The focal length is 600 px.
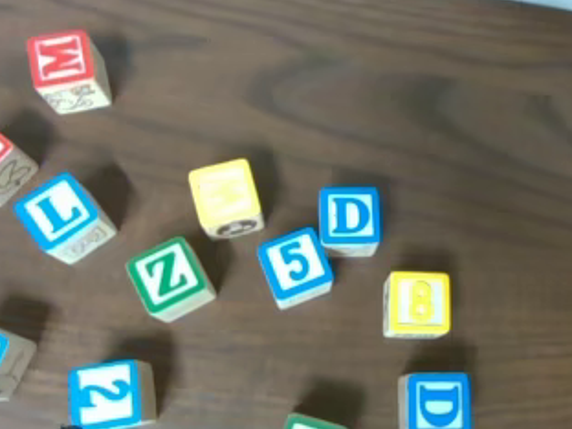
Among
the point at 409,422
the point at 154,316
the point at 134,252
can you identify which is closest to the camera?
the point at 409,422

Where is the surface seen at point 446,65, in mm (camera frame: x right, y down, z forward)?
(100, -93, 364)

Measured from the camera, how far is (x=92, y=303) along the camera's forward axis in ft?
1.073

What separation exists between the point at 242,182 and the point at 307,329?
0.084 meters

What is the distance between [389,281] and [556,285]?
10.6 cm

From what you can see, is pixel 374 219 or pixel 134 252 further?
pixel 134 252

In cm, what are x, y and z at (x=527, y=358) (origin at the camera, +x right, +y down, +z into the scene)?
(13.3, 8.0, 31.0)

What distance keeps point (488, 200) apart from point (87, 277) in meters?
0.225

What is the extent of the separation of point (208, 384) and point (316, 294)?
0.072 m

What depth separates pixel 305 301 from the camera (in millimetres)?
322

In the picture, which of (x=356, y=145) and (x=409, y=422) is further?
(x=356, y=145)

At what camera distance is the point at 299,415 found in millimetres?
296

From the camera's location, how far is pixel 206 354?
317 mm

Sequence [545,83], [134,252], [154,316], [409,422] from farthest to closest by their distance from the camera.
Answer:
1. [545,83]
2. [134,252]
3. [154,316]
4. [409,422]

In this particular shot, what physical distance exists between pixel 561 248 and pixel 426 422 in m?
0.135

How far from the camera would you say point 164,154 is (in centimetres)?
35.1

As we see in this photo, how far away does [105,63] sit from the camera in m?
0.368

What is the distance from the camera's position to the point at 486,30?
37.1 centimetres

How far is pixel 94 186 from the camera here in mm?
347

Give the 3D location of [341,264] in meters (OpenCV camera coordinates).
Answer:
(0.032, 0.028, 0.329)

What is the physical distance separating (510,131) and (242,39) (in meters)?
0.171

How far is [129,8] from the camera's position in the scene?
0.378 m
